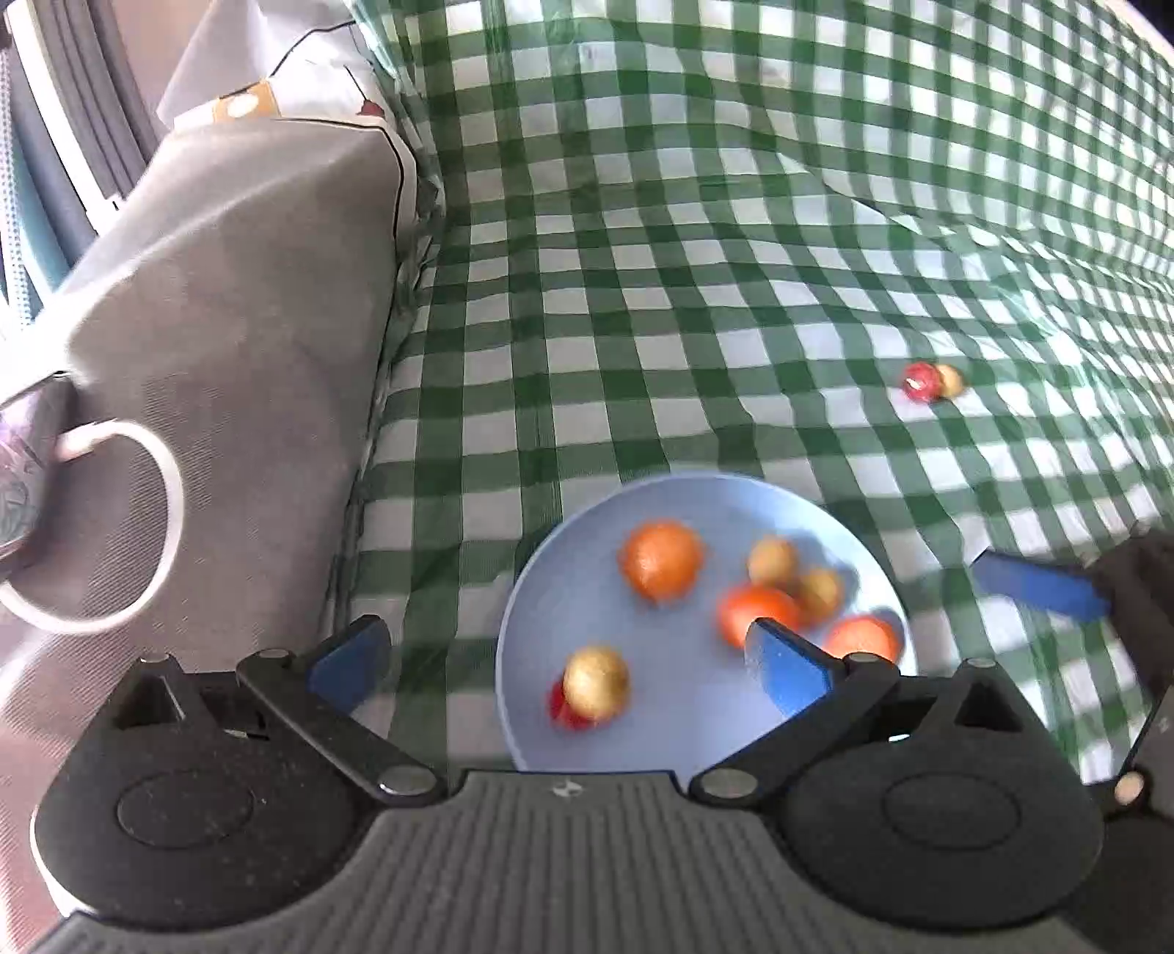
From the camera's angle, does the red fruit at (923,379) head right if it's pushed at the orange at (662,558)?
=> no
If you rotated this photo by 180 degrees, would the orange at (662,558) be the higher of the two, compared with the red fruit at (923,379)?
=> yes
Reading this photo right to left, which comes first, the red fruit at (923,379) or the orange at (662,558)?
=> the red fruit
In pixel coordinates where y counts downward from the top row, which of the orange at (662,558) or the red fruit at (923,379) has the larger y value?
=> the orange
